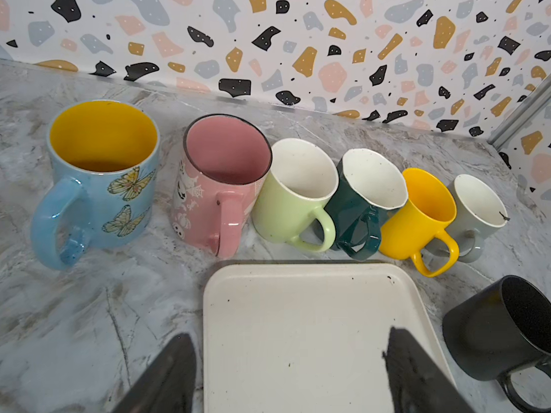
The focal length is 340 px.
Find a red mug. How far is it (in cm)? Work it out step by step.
Pixel: (228, 155)
Endpoints: (189, 244), (240, 118)
Apparent size = √((240 - 189)² + (244 - 118)²) = 136 px
Physical size ≈ 13.6 cm
Distance from the camera = focal length × physical size / apparent size = 340 × 13.6 / 136 = 34.0 cm
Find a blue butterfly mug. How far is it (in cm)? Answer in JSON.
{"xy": [92, 211], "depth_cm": 28.7}
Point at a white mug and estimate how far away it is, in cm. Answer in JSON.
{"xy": [481, 211], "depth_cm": 46.4}
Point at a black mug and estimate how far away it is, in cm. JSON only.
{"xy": [504, 331], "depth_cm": 35.2}
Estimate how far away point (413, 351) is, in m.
0.081
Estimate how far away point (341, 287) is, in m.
0.407
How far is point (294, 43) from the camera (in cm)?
55.4
